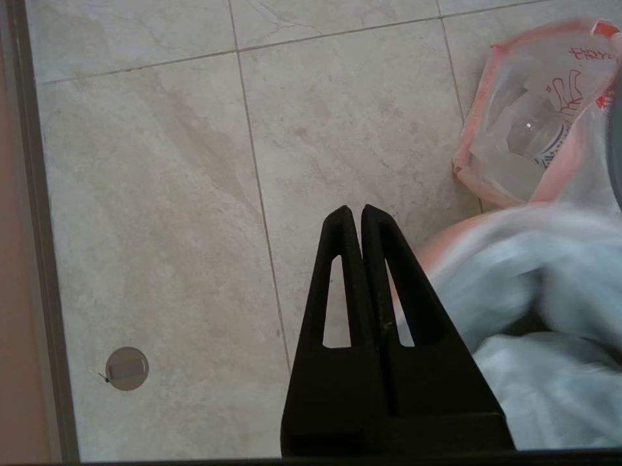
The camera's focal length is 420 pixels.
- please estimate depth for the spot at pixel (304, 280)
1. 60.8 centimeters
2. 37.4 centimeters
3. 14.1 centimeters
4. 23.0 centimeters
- 1
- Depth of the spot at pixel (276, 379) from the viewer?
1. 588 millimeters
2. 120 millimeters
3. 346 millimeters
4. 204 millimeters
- 1
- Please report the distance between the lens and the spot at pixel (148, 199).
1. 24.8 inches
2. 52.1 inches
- 1
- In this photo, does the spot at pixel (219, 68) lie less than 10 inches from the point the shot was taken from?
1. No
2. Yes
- 1
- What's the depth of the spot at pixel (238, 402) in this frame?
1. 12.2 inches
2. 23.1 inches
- 2
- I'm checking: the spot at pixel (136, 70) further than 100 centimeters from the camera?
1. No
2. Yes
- 1
